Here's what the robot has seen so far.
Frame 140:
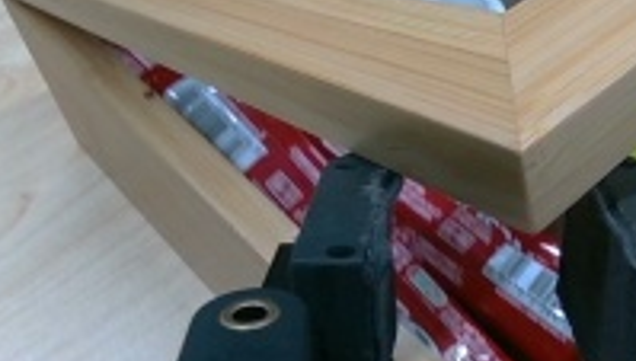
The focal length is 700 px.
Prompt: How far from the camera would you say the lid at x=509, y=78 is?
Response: 88 millimetres.

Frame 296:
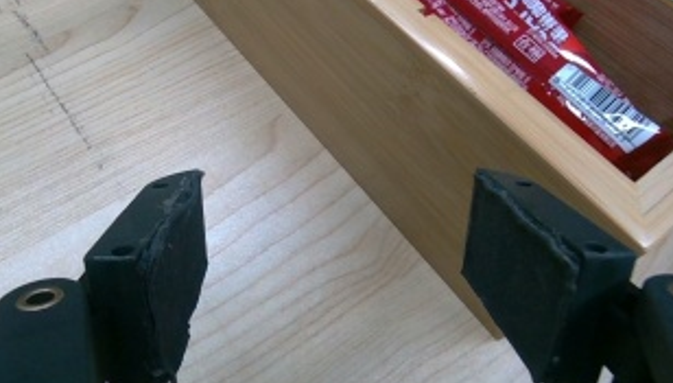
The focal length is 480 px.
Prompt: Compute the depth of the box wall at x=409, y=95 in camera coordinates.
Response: 140 millimetres.

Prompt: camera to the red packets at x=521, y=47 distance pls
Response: 158 millimetres.

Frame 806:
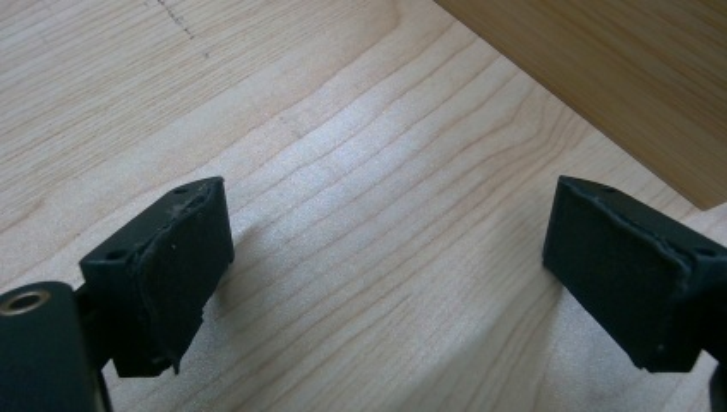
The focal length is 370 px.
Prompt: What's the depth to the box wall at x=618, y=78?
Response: 101 millimetres.

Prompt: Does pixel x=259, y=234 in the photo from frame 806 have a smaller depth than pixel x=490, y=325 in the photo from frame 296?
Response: Yep.

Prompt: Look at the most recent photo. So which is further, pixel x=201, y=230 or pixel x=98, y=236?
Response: Pixel x=98, y=236.

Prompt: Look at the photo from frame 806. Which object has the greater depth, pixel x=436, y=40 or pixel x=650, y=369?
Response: Pixel x=436, y=40.

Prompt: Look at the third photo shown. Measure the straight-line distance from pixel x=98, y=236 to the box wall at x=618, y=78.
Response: 147 millimetres.

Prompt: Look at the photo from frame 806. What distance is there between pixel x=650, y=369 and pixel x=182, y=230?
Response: 89 millimetres.

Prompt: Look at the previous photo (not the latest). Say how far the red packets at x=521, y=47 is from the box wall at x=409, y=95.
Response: 46 millimetres.

